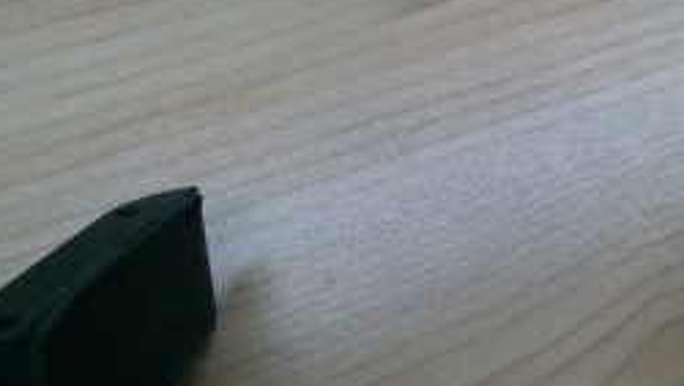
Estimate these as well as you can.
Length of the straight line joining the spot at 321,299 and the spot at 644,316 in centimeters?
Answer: around 5.4 cm
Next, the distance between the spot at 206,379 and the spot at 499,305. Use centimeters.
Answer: around 4.9 cm
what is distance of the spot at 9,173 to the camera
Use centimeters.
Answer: around 12.2 cm
